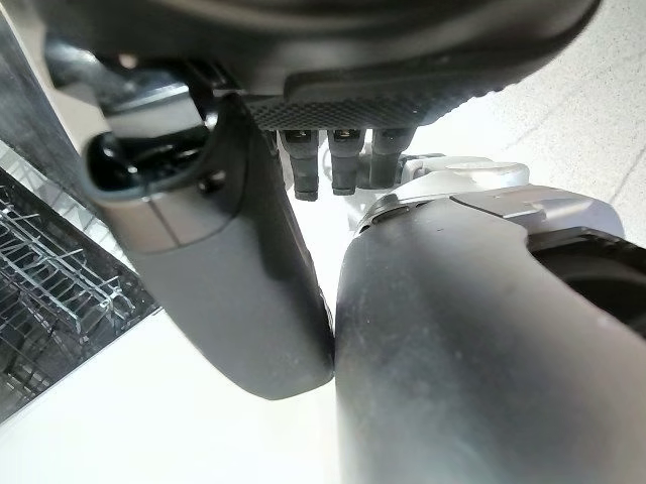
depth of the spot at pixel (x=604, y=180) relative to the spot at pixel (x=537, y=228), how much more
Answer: around 544 mm
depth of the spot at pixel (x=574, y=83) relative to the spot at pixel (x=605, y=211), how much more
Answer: around 532 mm
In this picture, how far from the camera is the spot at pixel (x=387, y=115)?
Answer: around 71 mm
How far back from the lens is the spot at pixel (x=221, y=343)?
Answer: around 67 mm
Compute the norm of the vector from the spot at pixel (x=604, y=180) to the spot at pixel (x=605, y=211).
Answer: around 742 mm
